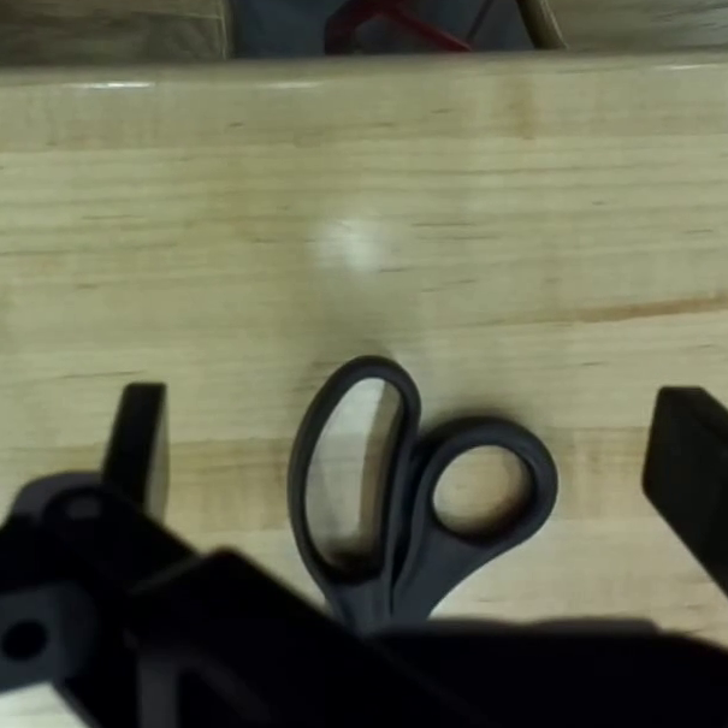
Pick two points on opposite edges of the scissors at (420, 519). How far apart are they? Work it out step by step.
Real span ≈ 6.2 cm
Edges: (292, 454), (493, 556)
Span in pixels = √((493 - 292)² + (556 - 454)²) = 225 px
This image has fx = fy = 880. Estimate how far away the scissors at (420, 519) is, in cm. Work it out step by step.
Distance = focal length × real span / span in pixels = 880 × 6.2 / 225 = 24.2 cm
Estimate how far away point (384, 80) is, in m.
0.226
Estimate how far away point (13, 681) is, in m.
0.113
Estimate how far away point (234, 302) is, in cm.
23.4
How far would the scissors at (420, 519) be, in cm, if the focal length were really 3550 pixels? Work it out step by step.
Distance = focal length × real span / span in pixels = 3550 × 6.2 / 225 = 97.8 cm
